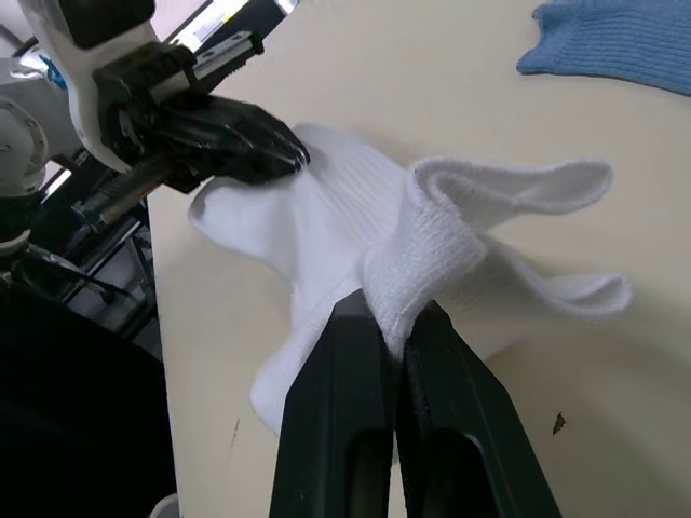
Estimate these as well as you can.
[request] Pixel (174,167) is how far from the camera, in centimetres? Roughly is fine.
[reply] About 20 cm
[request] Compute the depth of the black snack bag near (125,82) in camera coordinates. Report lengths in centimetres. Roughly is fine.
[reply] No black snack bag in this image
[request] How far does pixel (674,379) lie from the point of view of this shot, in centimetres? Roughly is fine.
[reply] About 12 cm
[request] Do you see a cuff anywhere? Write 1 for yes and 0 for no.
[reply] 1
